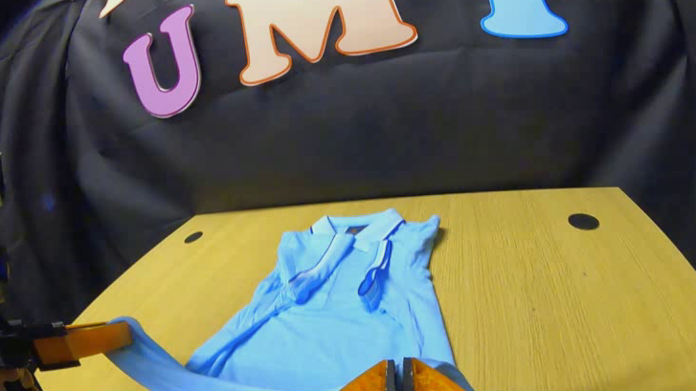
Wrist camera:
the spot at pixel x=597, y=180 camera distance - 20 in.
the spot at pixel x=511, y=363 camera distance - 9 in.
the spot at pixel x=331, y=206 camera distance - 26 in.
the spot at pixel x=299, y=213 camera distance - 26 in.
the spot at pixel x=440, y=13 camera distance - 17 in.
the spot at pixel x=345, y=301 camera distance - 15 in.
